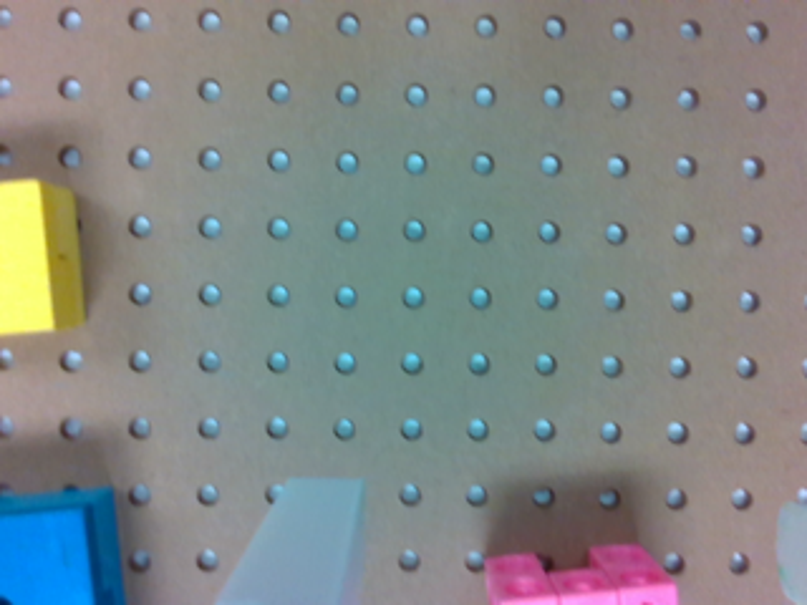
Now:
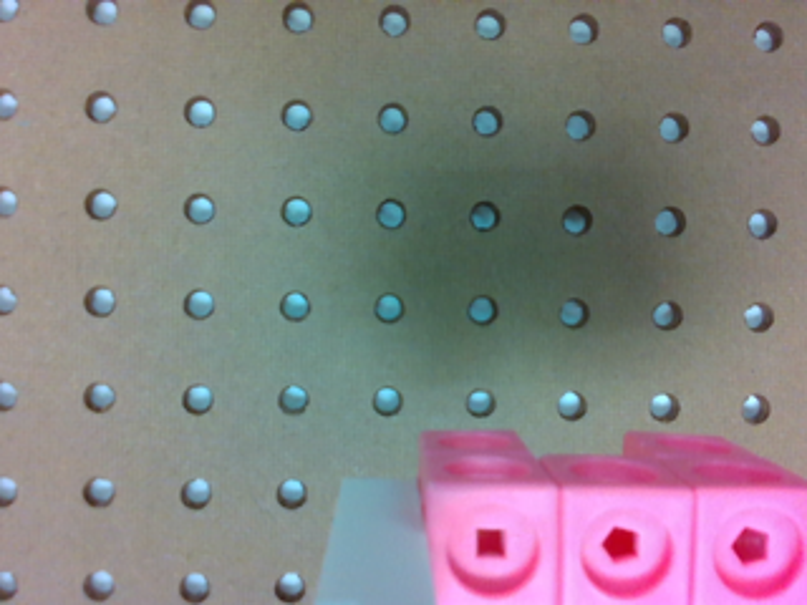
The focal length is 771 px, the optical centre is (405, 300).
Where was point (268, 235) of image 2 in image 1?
[392, 448]
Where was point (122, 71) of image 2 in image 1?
[292, 337]
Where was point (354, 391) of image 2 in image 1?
[453, 557]
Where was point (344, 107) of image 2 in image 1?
[445, 357]
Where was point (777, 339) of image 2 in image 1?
[757, 516]
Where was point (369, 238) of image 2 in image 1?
[463, 448]
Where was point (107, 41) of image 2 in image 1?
[282, 317]
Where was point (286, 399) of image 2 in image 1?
[404, 561]
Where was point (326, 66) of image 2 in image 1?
[432, 330]
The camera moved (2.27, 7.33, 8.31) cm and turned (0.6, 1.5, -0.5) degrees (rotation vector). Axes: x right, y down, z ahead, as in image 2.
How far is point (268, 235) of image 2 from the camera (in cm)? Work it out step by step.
Same point in image 1: (392, 448)
Lens distortion: small
With the camera's turn undone = (392, 448) rotated by (-0.6, -1.5, 0.5) degrees = (370, 456)
Parallax in y = 456 - 235 = 221 px
Pixels from centre = 456 - 300 = 156 px
Depth = (focal length · move down - pixels from centre · move ahead) / parallax = (771 · 7.33 - 156 · 8.31) / 221 = (5651.43 - 1296.36) / 221 = 4355.07 / 221 = 19.7 cm
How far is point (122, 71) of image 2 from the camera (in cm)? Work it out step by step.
Same point in image 1: (292, 337)
Lens distortion: small
With the camera's turn undone = (292, 337) rotated by (-0.6, -1.5, 0.5) degrees = (271, 344)
Parallax in y = 344 - 71 = 273 px
Pixels from centre = 344 - 300 = 44 px
Depth = (focal length · move down - pixels from centre · move ahead) / parallax = (771 · 7.33 - 44 · 8.31) / 273 = (5651.43 - 365.64) / 273 = 5285.79 / 273 = 19.4 cm
